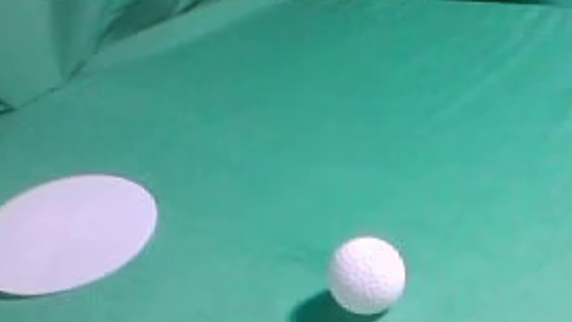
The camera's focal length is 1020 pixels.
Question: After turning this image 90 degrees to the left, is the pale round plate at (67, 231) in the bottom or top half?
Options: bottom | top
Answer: bottom

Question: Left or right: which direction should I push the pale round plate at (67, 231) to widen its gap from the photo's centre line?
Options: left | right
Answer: left

